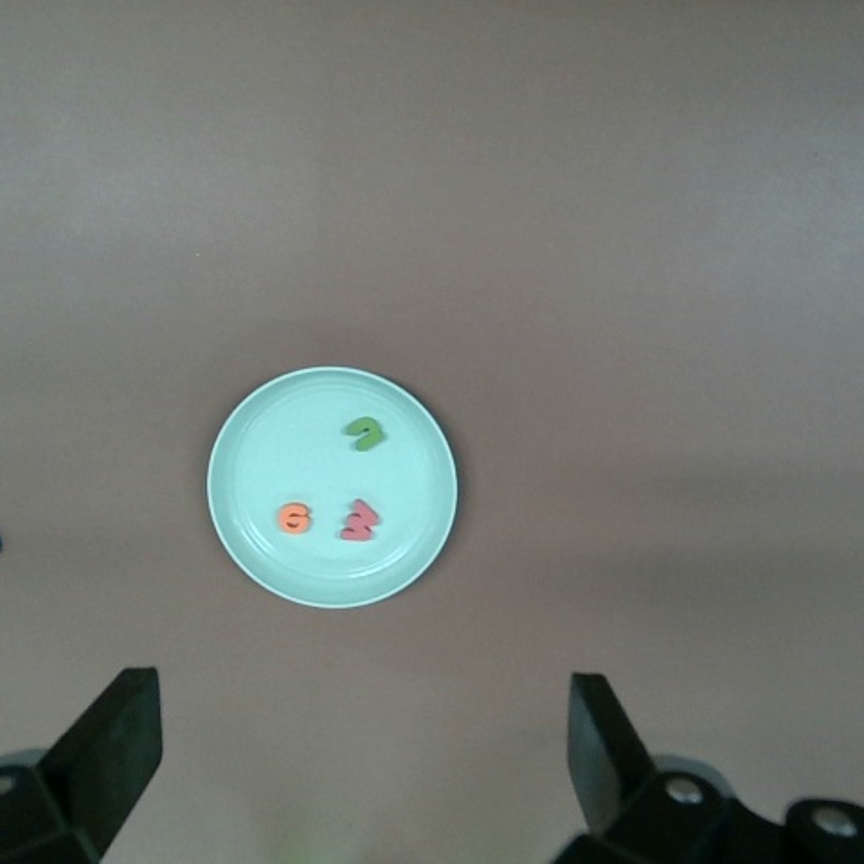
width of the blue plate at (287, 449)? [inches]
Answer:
7.8
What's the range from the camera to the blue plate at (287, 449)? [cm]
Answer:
56.9
